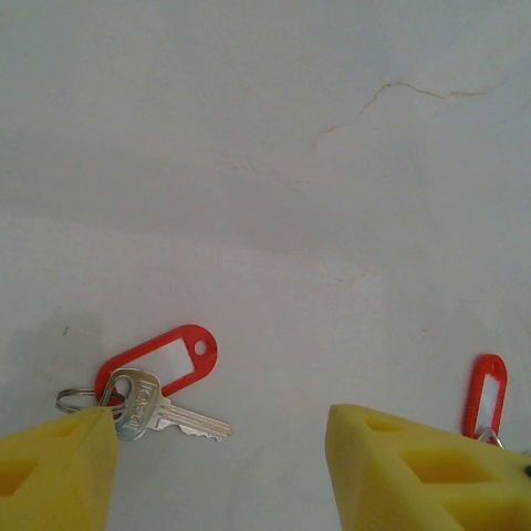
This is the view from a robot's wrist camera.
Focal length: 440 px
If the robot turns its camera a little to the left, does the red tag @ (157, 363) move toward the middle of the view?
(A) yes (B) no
A

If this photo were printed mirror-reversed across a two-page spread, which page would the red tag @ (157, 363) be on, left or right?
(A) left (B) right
B

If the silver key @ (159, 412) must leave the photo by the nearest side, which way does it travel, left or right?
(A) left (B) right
A

